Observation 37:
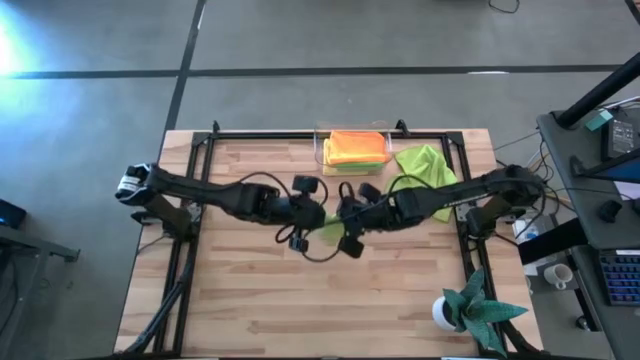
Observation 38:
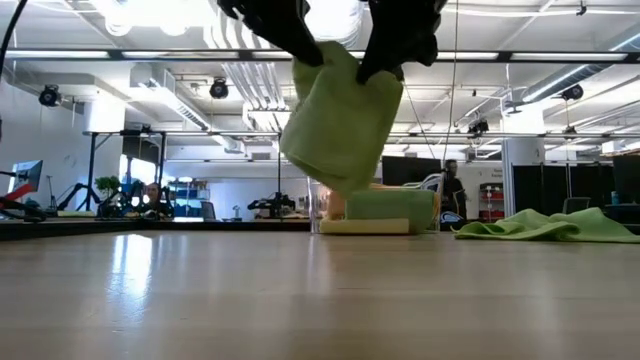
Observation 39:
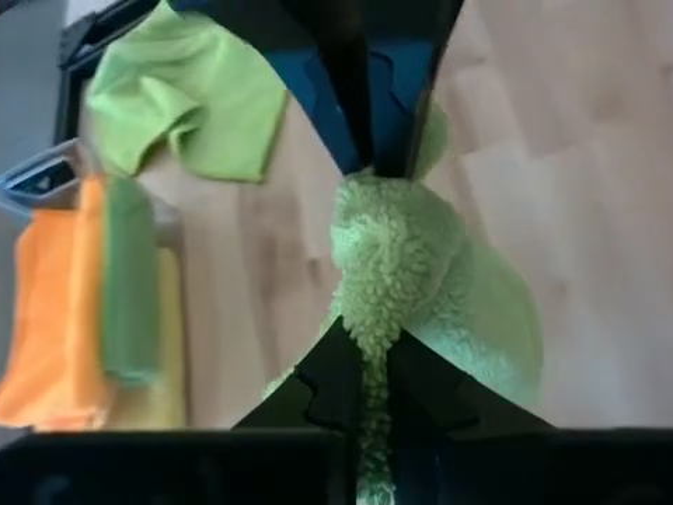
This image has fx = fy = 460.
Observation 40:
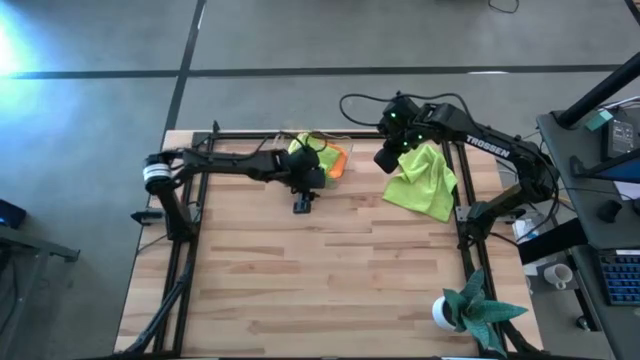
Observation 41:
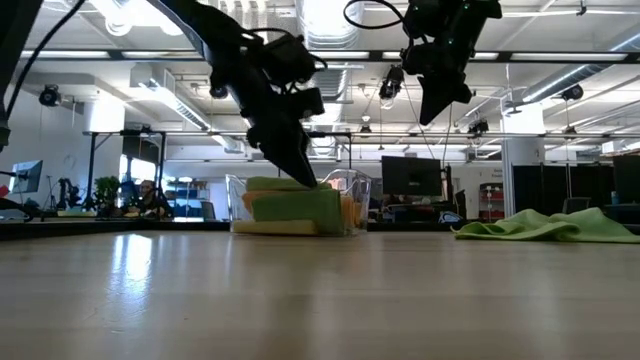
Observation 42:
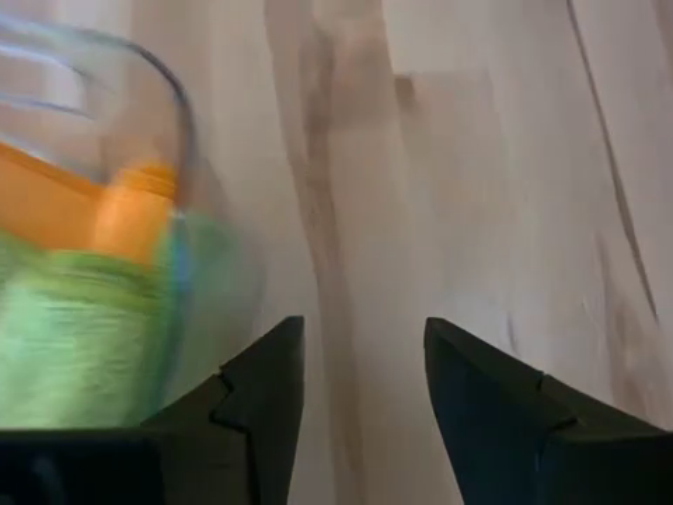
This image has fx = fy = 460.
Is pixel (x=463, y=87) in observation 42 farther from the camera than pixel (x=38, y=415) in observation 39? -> No.
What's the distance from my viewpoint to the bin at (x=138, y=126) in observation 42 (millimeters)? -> 220
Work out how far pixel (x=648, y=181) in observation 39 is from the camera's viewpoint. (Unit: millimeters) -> 279
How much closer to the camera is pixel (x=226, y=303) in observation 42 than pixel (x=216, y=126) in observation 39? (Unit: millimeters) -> 240
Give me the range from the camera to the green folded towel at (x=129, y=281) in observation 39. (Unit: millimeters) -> 334
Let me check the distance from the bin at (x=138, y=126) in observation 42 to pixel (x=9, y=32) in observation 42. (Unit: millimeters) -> 102
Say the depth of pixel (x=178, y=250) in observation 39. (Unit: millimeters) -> 411
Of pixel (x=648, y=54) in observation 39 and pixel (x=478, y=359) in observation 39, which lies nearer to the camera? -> pixel (x=478, y=359) in observation 39
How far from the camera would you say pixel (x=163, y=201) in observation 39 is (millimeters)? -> 439
